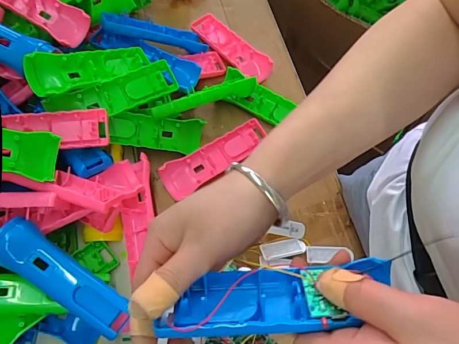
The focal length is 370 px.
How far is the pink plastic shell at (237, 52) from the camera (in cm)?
58.4
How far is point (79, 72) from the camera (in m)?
0.43
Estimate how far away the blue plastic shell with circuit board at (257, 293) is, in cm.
23.4
